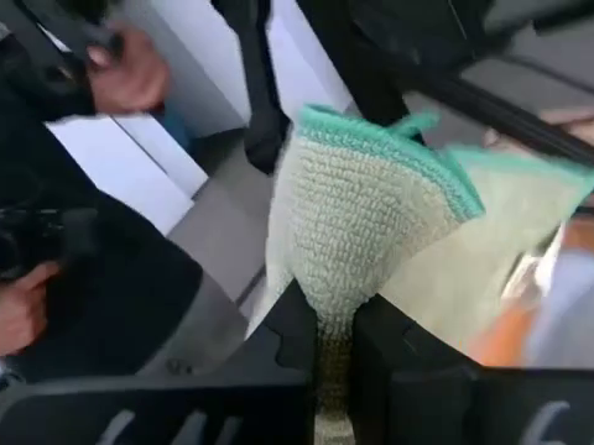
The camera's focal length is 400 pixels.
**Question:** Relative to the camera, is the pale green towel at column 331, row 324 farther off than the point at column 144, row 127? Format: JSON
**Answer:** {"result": false}

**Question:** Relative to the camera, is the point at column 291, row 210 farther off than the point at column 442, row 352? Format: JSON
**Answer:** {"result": true}

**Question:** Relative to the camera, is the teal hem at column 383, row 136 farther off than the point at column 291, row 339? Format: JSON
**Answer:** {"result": true}

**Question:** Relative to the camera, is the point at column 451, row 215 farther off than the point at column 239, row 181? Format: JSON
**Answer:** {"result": false}

